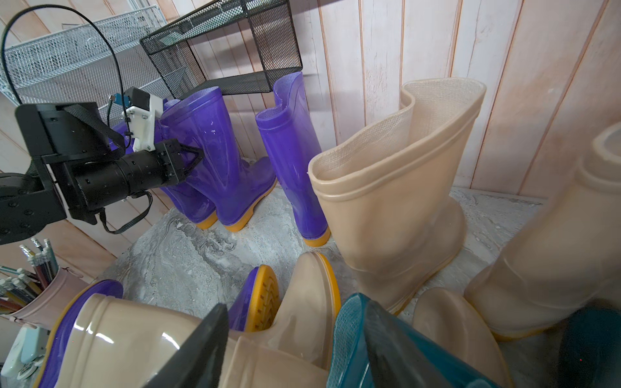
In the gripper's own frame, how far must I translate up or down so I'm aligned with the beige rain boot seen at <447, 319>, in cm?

14.4 down

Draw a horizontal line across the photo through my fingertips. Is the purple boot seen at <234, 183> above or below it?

above

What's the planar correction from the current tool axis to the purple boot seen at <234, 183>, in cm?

15.2 left / 12.1 down

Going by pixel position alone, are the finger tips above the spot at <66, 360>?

yes

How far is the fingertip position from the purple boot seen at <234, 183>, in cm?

43.7

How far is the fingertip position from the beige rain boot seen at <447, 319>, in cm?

24.3

